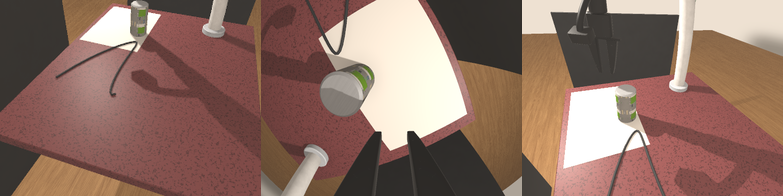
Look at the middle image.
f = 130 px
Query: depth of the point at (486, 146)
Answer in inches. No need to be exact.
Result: 54 inches
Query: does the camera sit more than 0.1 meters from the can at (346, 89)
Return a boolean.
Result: true
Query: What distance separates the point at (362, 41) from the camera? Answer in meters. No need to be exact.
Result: 0.25 meters
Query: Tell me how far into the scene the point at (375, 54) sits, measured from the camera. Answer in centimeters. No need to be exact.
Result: 26 centimeters
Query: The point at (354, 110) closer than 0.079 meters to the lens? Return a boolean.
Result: false
